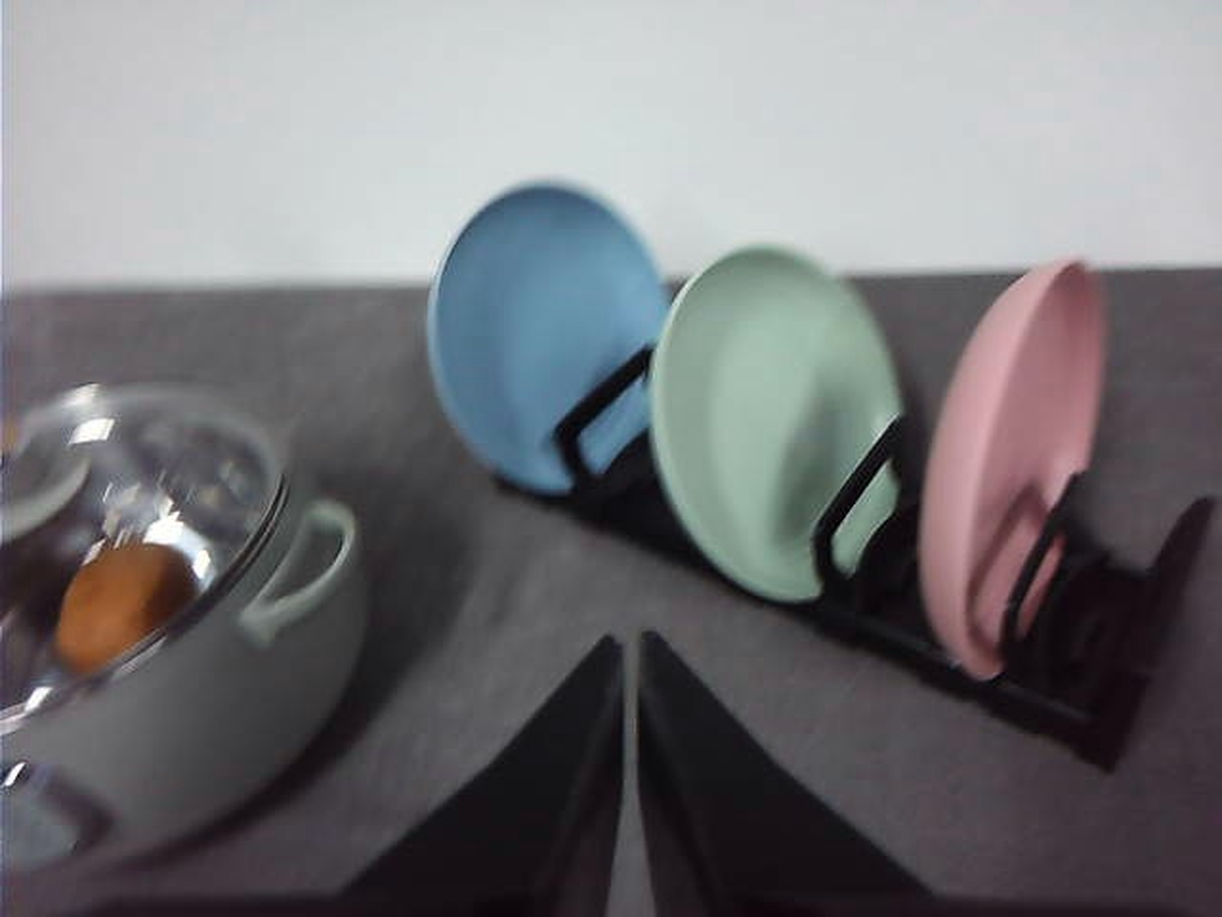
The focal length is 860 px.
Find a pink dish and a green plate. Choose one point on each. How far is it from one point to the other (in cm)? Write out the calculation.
Pink dish: at (1007, 495), depth ≈ 46.2 cm
Green plate: at (774, 390), depth ≈ 50.4 cm
Difference across the image ≈ 13.1 cm
Depth difference = 50.4 − 46.2 = 4.2 cm
Distance = √(difference across the image² + depth difference²) = √(13.1² + 4.2²) = 13.8 cm
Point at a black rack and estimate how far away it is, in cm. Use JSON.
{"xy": [1075, 677], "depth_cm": 43.2}
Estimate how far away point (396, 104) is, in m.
0.749
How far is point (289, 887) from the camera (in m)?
0.417
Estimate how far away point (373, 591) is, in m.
0.556
